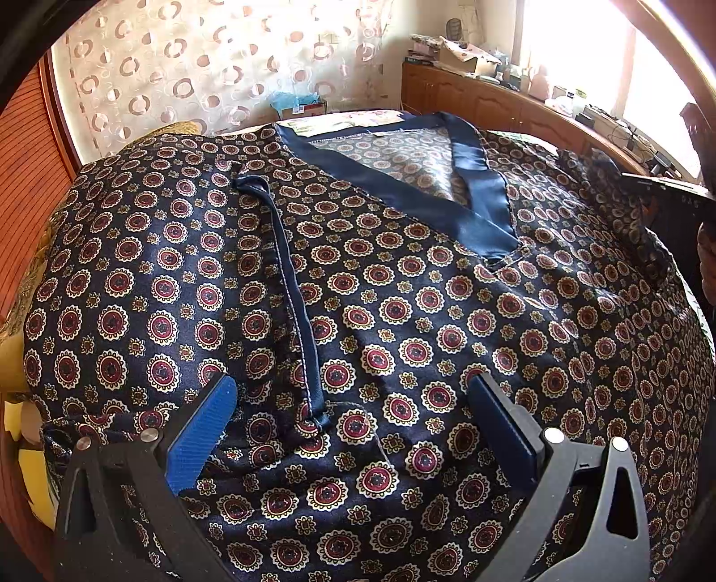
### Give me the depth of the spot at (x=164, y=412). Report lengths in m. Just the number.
0.089

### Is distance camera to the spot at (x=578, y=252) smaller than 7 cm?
No.

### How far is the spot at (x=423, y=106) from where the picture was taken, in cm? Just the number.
152.0

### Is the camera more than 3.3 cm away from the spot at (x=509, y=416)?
Yes.

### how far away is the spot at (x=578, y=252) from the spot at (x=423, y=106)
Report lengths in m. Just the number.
1.911

